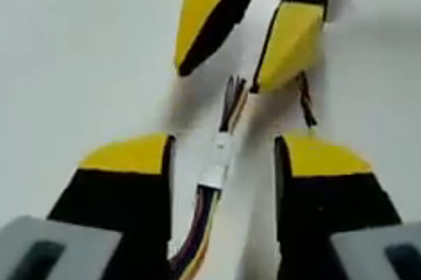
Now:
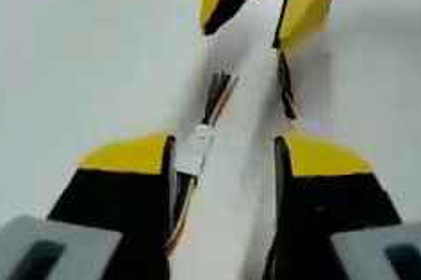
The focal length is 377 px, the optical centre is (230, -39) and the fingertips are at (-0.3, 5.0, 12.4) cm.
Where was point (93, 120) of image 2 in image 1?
[92, 118]
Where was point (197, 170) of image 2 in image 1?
[219, 181]
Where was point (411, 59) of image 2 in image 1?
[420, 64]
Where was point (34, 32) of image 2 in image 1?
[33, 33]
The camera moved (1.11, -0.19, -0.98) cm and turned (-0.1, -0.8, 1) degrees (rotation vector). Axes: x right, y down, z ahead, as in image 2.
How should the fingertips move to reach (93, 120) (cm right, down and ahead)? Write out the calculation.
Same point in image 1: (92, 118)
Lens distortion: too large to triangulate
Depth by eye ≈ 18.4 cm
Right of the camera ≈ -7.5 cm
Down from the camera ≈ 8.7 cm
Offset = (right, down, depth) − fingertips = (-7.5, 8.7, 18.4) − (-0.3, 5.0, 12.4) = (-7.2, 3.7, 6.0) cm
Between the fingers? no
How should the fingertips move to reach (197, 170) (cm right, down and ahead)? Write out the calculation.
Same point in image 1: (219, 181)
Lens distortion: too large to triangulate
Depth by eye ≈ 16.0 cm
Right of the camera ≈ -1.6 cm
Down from the camera ≈ 10.0 cm
Offset = (right, down, depth) − fingertips = (-1.6, 10.0, 16.0) − (-0.3, 5.0, 12.4) = (-1.3, 5.0, 3.6) cm
Between the fingers? no
